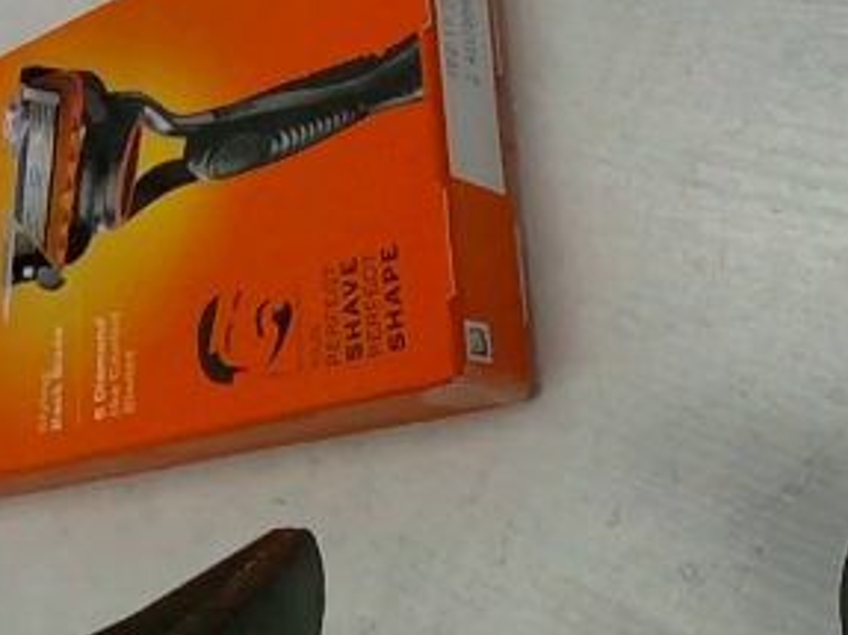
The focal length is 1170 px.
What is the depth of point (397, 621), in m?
0.23
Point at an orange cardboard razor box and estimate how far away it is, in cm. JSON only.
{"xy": [211, 222], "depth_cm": 23.1}
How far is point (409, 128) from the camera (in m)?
0.21
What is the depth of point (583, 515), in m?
0.21
